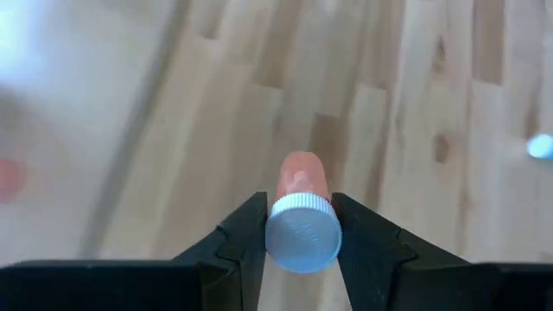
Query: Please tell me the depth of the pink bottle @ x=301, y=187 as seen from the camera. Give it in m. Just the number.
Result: 0.101
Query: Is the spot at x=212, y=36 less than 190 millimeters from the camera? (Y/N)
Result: N
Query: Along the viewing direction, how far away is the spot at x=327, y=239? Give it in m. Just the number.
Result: 0.086
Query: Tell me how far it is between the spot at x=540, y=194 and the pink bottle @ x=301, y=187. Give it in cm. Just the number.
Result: 36.2
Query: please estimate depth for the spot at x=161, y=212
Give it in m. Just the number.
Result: 0.291
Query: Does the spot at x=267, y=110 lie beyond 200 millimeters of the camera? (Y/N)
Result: Y
